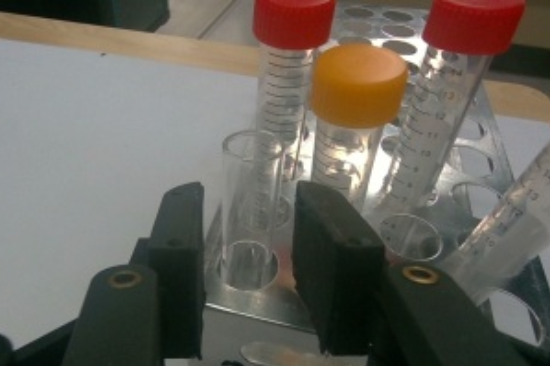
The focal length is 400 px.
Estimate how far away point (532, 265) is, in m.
0.118
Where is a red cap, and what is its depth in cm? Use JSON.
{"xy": [471, 24], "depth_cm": 9.7}
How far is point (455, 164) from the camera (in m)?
0.152
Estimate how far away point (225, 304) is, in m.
0.110
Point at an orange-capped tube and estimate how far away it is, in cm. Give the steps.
Pixel: (359, 76)
Edge pixels: (320, 182), (372, 47)
Size in pixels = sqrt((372 - 320)^2 + (182 - 47)^2) = 145 px
Actual size ≈ 3.3 cm
Depth = focal length * actual size / size in pixels = 400 * 3.3 / 145 = 9.1 cm
